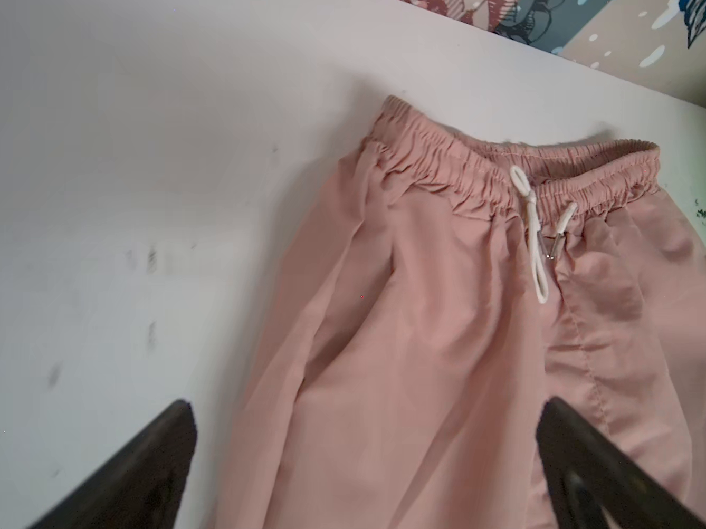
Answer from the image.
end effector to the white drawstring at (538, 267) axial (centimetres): 15.6
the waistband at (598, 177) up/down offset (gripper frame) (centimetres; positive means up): -2.7
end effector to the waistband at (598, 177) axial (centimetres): 23.0
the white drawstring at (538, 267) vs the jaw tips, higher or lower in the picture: higher
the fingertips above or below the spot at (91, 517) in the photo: above
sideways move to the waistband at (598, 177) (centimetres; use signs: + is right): +20.8
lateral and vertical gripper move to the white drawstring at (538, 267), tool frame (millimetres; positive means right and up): +131, -65
